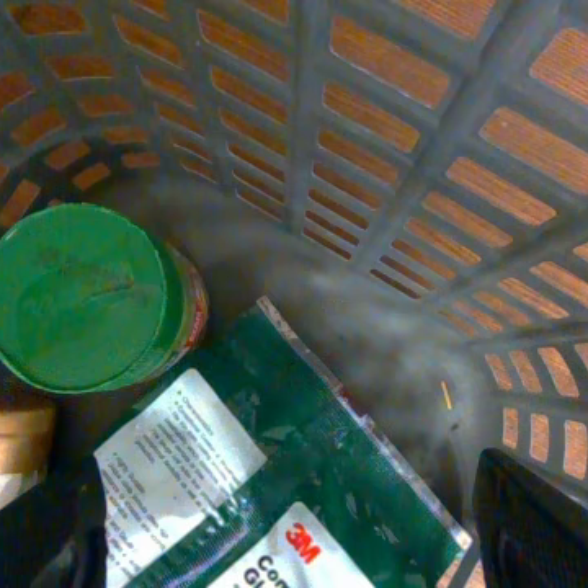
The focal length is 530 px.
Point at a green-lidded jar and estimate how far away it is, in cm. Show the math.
Pixel: (92, 296)
Endpoints: (39, 387), (138, 227)
Size in pixels = sqrt((138 - 39)^2 + (387 - 227)^2) = 188 px
Physical size: about 6.2 cm
Distance = focal length * physical size / size in pixels = 530 * 6.2 / 188 = 17.5 cm
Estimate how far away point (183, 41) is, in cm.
14.0
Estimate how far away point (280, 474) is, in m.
0.214
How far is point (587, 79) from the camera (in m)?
0.079
